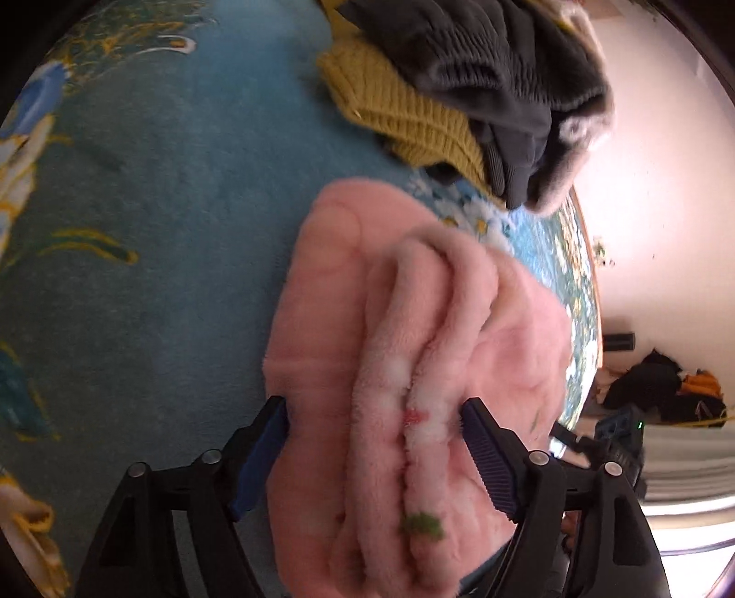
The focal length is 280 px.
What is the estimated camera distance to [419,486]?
0.274 ft

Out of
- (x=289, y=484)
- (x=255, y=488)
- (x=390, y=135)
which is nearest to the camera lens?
(x=255, y=488)

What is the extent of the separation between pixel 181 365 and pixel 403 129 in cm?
20.2

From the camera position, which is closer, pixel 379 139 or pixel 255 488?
pixel 255 488

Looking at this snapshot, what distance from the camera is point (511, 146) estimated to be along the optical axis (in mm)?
183

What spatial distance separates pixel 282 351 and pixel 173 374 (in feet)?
0.20

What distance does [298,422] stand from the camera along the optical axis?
0.346ft

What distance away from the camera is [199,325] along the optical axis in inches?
4.86

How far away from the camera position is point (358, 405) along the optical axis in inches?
3.71

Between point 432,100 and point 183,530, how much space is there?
30.9 centimetres

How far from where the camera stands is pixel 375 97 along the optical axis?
0.15 m

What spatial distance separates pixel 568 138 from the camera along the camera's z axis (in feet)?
0.51

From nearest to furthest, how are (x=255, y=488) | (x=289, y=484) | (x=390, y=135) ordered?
(x=255, y=488) < (x=289, y=484) < (x=390, y=135)

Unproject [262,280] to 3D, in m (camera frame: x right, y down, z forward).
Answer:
(-0.060, -0.022, 0.148)

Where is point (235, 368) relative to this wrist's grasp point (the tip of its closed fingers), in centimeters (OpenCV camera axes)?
(-7.0, -1.0, 0.3)

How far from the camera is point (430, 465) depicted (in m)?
0.09

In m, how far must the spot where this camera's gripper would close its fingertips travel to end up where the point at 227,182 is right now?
0.14

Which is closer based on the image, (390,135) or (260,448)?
(260,448)

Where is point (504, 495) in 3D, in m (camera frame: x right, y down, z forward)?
(0.039, 0.051, 0.065)

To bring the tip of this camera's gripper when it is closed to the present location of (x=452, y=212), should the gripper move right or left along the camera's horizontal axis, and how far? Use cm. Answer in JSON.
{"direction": "right", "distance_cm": 7.5}

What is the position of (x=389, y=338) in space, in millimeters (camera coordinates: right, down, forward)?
(6, 6, 95)

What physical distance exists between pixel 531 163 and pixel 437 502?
0.26 m

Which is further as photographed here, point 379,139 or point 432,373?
point 379,139

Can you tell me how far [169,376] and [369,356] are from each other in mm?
99

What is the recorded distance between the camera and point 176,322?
11.6 centimetres

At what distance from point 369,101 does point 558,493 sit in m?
0.22

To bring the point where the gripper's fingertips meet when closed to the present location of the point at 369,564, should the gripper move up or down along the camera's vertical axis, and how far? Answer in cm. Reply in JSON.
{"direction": "down", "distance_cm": 5.3}
